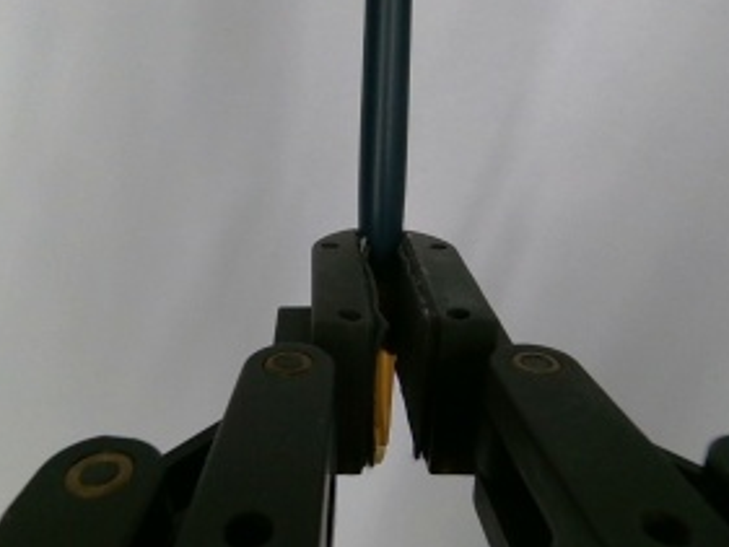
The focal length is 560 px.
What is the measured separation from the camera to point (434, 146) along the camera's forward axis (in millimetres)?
173

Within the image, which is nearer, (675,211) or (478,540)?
(675,211)

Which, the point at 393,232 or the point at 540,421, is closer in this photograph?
the point at 540,421

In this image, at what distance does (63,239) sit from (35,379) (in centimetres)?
5.1

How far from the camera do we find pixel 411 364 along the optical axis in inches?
3.52

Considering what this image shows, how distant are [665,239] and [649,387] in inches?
1.97

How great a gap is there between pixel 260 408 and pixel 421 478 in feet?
0.481

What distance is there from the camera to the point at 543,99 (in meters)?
0.171

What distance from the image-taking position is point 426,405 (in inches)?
3.22

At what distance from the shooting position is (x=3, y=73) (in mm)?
166

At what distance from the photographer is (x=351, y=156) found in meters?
0.173

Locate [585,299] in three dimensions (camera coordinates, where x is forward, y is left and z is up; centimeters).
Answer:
(18.4, -7.1, -0.8)

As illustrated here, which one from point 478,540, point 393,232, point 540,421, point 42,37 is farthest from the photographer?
point 478,540

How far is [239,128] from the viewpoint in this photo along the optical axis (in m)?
0.171

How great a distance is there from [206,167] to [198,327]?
5.3 cm

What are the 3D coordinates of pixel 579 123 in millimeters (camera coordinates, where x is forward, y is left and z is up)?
(173, -65, 45)

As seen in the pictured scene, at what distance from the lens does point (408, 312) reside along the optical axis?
0.093 m
